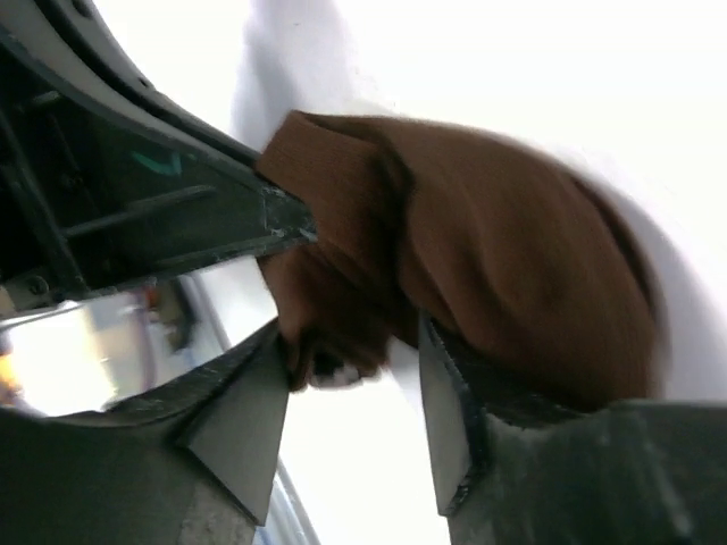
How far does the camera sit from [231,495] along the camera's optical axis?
3.37 inches

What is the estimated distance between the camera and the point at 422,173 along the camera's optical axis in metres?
0.12

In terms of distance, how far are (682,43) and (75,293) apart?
0.586 feet

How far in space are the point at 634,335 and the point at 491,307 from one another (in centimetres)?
3.1

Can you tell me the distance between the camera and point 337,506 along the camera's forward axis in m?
0.23

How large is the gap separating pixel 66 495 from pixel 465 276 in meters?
0.09

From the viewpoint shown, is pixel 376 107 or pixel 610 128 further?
pixel 376 107

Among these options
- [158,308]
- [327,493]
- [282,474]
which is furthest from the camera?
[158,308]

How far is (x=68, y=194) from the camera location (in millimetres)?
142

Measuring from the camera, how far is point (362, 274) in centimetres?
14.0

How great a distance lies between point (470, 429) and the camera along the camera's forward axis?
2.96 inches

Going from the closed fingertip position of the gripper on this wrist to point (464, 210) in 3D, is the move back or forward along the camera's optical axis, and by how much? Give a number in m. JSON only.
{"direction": "back", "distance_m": 0.036}

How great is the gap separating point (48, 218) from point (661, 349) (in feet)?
0.57

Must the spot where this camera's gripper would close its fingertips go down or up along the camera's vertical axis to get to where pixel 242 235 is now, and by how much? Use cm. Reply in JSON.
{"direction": "up", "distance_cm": 3.0}

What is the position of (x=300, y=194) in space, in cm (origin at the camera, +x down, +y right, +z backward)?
(-2.3, -2.3, -13.9)

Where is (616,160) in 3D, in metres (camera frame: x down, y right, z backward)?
(-0.024, 0.054, -0.099)

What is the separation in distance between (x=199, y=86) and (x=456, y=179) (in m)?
0.20

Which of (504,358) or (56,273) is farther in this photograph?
(56,273)

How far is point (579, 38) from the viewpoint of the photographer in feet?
0.33

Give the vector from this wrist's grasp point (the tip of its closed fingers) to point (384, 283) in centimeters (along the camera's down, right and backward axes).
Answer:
(-1.4, 0.9, 0.9)

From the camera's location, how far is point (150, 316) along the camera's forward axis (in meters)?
0.40

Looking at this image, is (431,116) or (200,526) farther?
(431,116)

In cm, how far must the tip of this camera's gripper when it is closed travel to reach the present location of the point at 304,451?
13.0

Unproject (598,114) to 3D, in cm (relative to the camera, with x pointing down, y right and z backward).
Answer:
(-3.5, 5.1, -10.0)

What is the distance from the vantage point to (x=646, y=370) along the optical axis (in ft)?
0.31

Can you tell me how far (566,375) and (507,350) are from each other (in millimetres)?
14

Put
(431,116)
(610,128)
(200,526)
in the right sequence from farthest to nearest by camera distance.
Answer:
(431,116)
(610,128)
(200,526)
